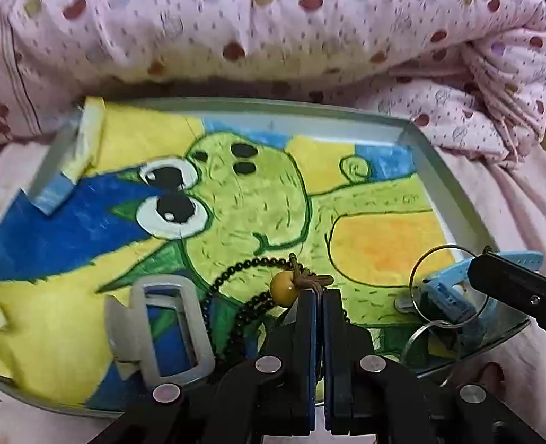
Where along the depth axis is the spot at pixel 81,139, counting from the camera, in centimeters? Depth: 24.1 centimeters.
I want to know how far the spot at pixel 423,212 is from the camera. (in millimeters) I'd say 278 millimeters.
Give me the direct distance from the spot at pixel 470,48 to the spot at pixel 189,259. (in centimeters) Around 38.8 centimeters, point to point.
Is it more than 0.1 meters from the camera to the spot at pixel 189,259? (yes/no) Yes.
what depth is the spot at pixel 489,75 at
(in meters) Approximately 0.310 meters.
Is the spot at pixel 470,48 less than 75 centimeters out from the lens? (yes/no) Yes.
